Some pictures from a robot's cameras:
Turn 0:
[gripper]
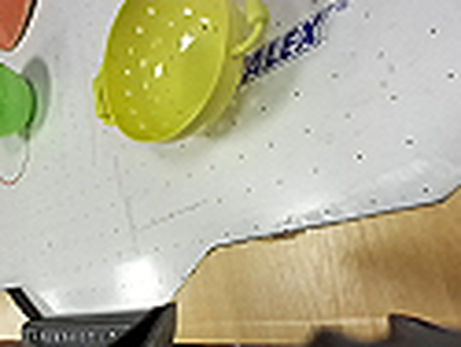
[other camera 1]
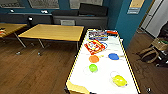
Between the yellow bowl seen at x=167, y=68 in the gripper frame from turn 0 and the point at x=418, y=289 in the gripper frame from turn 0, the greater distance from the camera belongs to the yellow bowl seen at x=167, y=68 in the gripper frame from turn 0.
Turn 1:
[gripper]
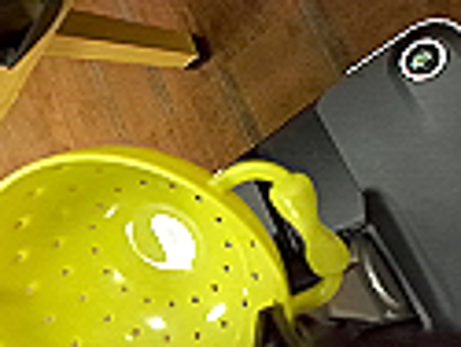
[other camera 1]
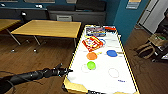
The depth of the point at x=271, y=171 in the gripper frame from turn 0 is 228 mm.
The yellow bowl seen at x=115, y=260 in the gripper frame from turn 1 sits 167 mm from the camera.
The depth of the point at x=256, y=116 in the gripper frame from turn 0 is 238 mm.
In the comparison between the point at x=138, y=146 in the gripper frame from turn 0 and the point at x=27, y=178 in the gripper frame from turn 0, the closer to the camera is the point at x=138, y=146 in the gripper frame from turn 0.
